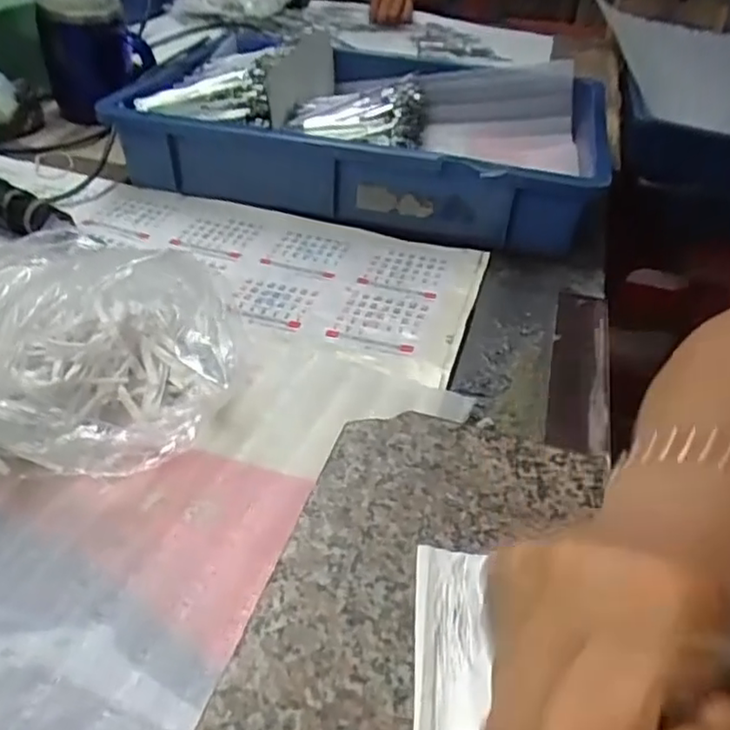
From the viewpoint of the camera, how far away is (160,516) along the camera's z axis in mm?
325

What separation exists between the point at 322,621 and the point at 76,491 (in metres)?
0.16

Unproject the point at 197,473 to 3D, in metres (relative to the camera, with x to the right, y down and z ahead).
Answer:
(-0.089, 0.057, 0.347)

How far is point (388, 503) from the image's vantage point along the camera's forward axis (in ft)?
0.99

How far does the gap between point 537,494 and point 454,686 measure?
104 mm

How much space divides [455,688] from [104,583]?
0.16 meters

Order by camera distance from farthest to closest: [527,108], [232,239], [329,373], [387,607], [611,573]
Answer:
[527,108], [232,239], [329,373], [387,607], [611,573]

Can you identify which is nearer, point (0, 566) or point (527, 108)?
point (0, 566)

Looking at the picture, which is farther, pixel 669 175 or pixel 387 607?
pixel 669 175

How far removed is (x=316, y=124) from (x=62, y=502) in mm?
409

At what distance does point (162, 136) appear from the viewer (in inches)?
22.65

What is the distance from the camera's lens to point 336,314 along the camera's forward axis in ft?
1.55

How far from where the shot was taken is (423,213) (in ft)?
1.81

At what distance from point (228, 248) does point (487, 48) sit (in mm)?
790

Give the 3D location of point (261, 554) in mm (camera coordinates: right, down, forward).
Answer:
(-49, 89, 310)

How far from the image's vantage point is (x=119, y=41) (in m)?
0.73

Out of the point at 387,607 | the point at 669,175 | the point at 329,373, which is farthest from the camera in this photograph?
the point at 669,175

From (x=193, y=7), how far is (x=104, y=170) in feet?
2.22

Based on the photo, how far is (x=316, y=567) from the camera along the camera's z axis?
274 millimetres

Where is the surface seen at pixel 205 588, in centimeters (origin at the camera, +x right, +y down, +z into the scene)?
(-7.2, 10.1, 29.6)

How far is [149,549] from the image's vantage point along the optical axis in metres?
0.31

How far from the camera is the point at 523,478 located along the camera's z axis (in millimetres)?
317

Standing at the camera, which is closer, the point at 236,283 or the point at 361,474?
the point at 361,474
